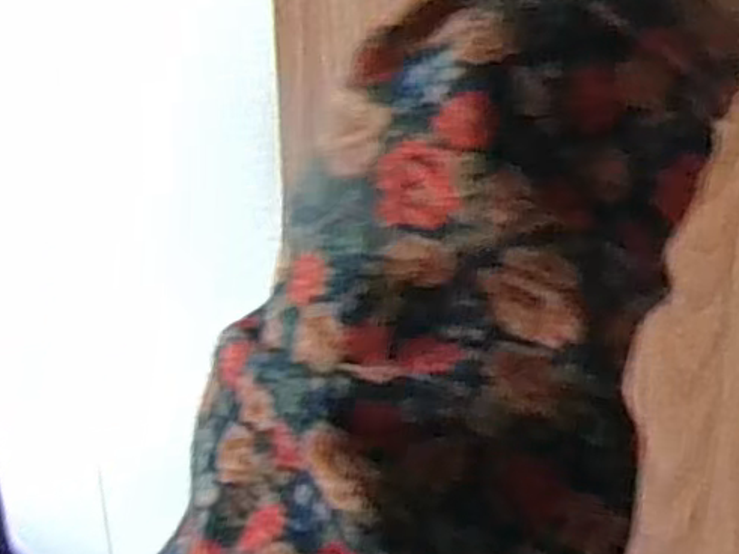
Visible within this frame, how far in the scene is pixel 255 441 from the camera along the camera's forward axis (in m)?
0.181

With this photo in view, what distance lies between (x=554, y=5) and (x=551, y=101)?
1.9cm

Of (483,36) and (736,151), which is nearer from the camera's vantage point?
(483,36)

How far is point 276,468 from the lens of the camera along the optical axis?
0.176 metres

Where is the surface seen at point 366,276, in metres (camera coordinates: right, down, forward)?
(-0.001, 0.000, 0.174)

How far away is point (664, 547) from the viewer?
13.26 inches

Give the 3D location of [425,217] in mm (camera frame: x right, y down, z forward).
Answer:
(10, -11, 170)

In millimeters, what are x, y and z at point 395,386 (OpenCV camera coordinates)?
(5, 19, 163)

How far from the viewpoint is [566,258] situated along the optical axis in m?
0.161

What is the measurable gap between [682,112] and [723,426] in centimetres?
16.0

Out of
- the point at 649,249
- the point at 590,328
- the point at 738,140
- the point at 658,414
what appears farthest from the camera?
the point at 658,414

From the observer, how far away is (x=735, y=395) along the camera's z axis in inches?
11.96

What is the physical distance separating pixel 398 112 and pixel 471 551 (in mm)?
80

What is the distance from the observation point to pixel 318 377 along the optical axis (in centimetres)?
16.6

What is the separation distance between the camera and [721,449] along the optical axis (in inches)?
12.30

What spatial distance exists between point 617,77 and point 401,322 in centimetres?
6.2

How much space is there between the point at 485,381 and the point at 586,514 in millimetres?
34

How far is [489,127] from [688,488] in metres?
0.208

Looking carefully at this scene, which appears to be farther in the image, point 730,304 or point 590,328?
point 730,304

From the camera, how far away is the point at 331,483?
16.1 cm

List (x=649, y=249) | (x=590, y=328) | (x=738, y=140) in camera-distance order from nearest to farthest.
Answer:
(x=590, y=328), (x=649, y=249), (x=738, y=140)

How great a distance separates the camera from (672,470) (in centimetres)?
32.3

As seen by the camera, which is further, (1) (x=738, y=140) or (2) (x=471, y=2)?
(1) (x=738, y=140)
